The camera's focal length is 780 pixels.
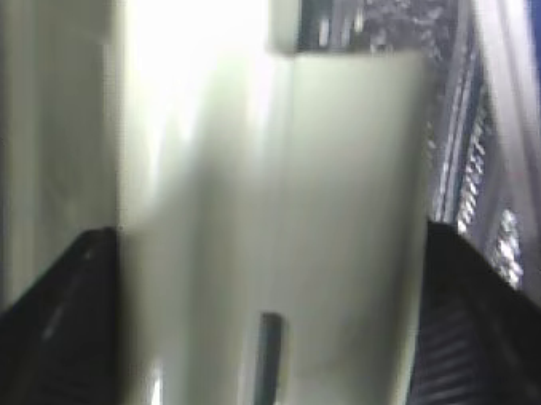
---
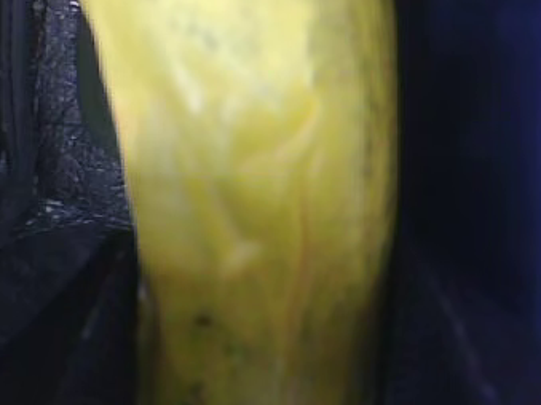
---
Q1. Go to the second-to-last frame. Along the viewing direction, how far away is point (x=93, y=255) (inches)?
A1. 4.2 inches

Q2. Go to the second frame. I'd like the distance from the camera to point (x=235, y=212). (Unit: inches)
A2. 3.6 inches

